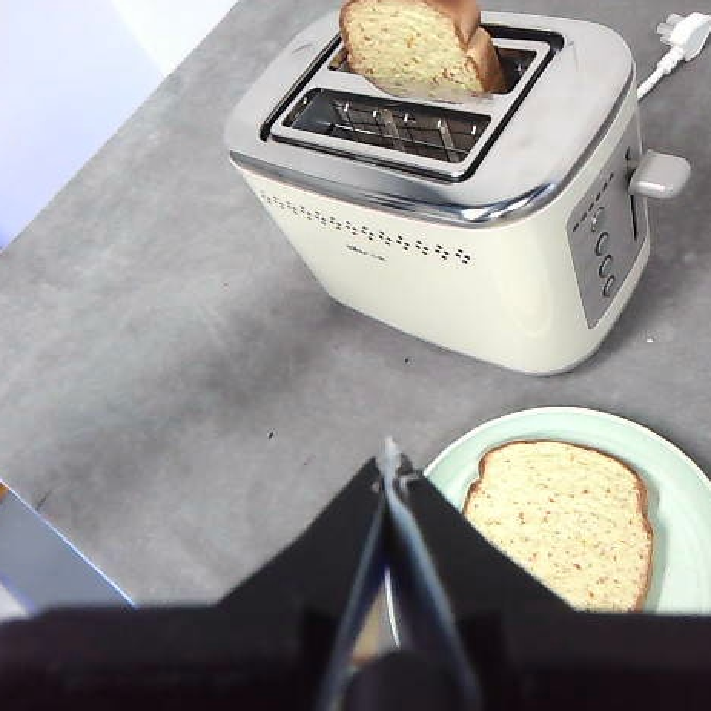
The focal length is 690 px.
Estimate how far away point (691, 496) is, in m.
0.40
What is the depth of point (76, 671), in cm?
5.3
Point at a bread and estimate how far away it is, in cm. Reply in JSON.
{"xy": [559, 507], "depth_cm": 41.4}
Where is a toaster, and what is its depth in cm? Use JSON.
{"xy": [478, 223], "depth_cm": 35.2}
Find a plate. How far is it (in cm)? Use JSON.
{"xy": [701, 573], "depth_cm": 38.5}
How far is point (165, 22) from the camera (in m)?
1.48
